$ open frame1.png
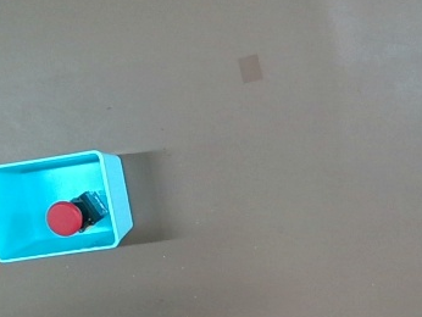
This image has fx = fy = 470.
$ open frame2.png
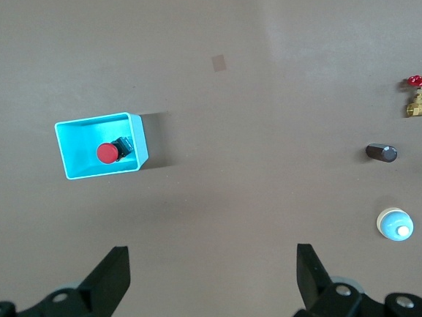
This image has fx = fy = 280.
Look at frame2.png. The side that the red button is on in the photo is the left.
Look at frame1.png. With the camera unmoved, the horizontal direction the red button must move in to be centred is right.
